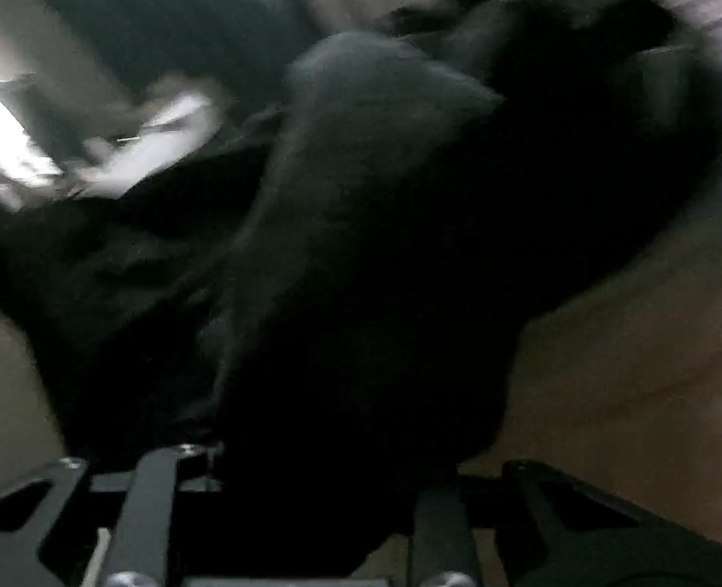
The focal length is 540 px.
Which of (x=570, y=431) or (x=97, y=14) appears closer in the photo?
(x=570, y=431)

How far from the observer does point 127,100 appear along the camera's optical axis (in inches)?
83.31

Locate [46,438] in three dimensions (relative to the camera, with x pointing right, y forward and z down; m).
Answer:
(-0.953, 1.421, 0.442)

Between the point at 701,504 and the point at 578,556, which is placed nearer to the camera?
the point at 578,556

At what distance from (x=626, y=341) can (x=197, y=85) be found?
2.107 meters

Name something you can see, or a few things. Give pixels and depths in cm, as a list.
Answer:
- bed [719,361]: 18.6 cm

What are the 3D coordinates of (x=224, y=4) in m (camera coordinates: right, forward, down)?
(-0.475, 1.771, -1.077)

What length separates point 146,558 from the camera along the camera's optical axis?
6.1 cm

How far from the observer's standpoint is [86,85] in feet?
6.449

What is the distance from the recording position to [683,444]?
0.175m

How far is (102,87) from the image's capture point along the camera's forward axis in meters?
2.024

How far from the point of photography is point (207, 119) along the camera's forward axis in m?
1.835

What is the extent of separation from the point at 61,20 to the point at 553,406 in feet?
8.144

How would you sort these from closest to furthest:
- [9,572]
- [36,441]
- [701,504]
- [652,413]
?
1. [9,572]
2. [701,504]
3. [652,413]
4. [36,441]

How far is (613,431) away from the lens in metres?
0.201

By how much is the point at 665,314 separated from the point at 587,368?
0.045 m

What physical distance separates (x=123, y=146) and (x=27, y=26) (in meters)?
0.786

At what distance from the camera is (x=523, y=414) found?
23.8 centimetres
